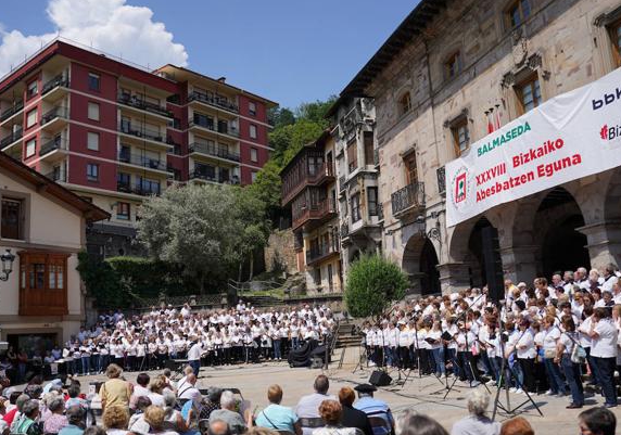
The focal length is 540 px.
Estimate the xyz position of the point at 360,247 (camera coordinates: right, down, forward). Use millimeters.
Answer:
(2915, 1770, 31179)

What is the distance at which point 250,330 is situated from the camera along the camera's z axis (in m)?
24.2

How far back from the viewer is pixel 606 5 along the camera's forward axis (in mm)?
14753

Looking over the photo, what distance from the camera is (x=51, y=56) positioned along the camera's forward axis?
44176 millimetres

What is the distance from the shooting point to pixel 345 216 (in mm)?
34224

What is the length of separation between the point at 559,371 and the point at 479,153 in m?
9.50

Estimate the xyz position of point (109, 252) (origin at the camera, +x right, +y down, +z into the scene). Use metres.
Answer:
(-15.62, 2.72, 41.98)

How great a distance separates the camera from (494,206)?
1782cm

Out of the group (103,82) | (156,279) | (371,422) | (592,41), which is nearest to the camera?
(371,422)

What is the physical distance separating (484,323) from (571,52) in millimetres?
8864

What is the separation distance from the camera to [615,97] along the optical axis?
43.0 feet

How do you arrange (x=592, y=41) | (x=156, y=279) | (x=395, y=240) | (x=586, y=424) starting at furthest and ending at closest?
(x=156, y=279), (x=395, y=240), (x=592, y=41), (x=586, y=424)

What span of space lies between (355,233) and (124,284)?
53.0 ft

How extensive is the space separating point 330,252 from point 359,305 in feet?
58.9

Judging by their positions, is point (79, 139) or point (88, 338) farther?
point (79, 139)

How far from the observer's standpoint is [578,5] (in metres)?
15.7

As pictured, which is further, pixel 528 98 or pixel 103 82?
pixel 103 82

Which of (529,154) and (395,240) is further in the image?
(395,240)

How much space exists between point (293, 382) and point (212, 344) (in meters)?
8.66

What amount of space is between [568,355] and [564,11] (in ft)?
36.7

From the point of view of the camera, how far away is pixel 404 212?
23.7 meters

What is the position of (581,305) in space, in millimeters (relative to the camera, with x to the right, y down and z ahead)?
(5632, 1832, 11171)

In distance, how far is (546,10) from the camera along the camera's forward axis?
55.4 feet
